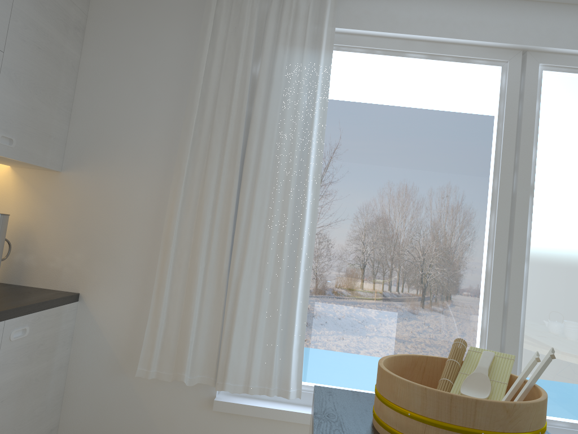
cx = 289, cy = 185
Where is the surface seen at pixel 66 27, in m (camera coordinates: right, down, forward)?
(-1.11, -0.79, 2.50)

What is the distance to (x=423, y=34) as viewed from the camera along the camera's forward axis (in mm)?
2575

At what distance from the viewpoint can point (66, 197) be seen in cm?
259

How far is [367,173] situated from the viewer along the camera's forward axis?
261 cm

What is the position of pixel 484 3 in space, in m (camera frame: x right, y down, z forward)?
(1.01, -0.94, 2.58)

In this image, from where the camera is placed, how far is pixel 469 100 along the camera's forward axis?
262 cm

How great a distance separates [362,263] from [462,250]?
1.68 ft

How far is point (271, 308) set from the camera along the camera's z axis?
2.37 metres

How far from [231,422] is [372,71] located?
1.92m

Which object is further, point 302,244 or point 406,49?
point 406,49

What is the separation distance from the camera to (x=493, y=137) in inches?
102

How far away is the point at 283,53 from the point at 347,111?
452 mm

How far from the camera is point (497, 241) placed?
250 centimetres

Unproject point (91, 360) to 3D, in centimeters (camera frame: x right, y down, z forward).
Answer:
(-99, 87, 249)

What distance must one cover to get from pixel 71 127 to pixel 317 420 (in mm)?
2083

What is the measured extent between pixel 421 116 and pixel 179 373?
1.75 m

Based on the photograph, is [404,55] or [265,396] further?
[404,55]

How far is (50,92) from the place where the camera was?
7.95 ft

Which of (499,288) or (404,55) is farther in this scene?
(404,55)

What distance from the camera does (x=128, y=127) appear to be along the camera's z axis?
2610 millimetres

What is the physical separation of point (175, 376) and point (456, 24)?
223 centimetres
